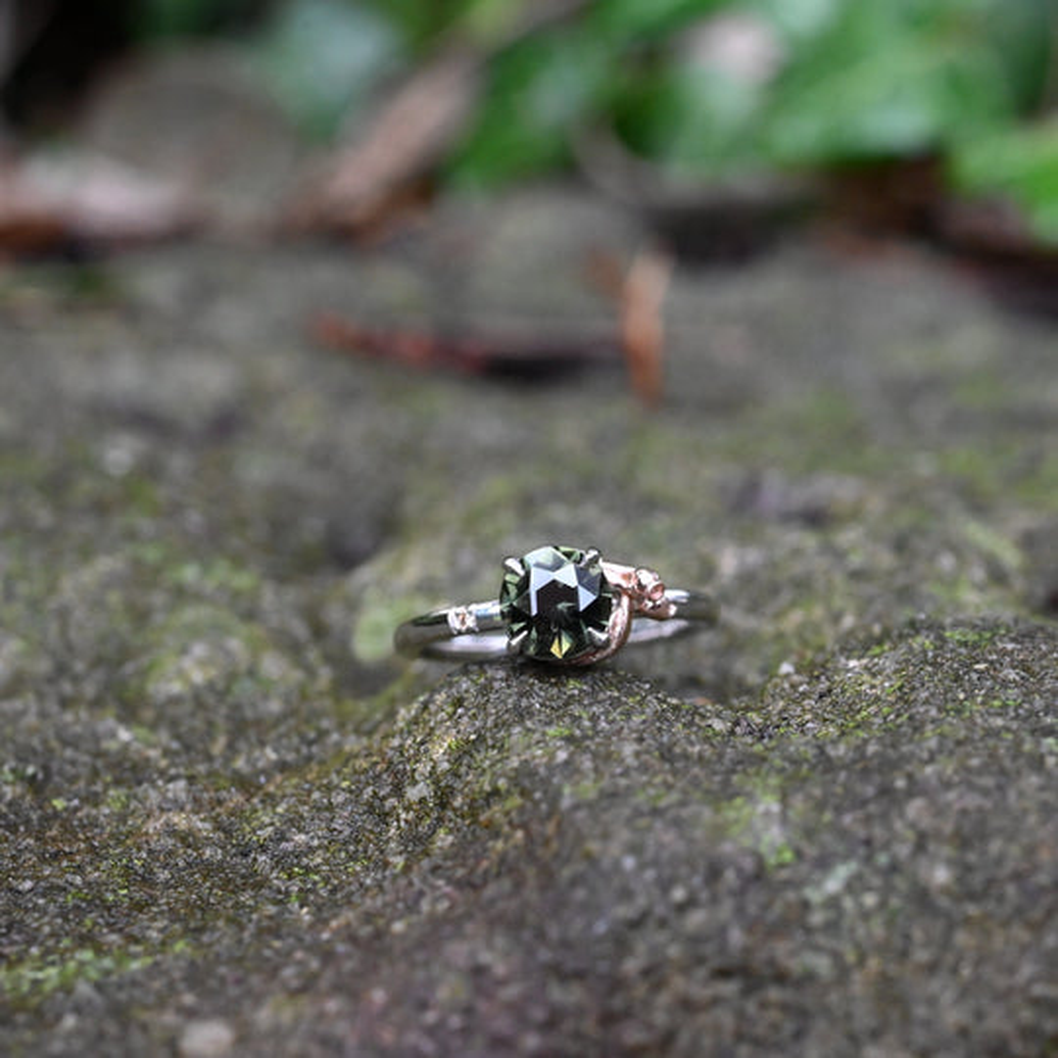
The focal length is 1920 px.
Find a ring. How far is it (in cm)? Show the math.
Position in the image: (559, 612)
Endpoints: (394, 635), (708, 596)
Apparent size = √((708 − 394)² + (635 − 596)²) = 316 px
Actual size ≈ 2.0 cm
Depth = focal length × actual size / apparent size = 1920 × 2.0 / 316 = 12.2 cm
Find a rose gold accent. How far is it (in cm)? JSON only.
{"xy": [612, 629], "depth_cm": 12.0}
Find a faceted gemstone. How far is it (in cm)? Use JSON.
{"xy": [557, 604], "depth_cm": 11.8}
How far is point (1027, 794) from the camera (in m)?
0.101
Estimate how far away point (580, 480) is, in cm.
15.6
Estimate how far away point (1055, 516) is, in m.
0.146
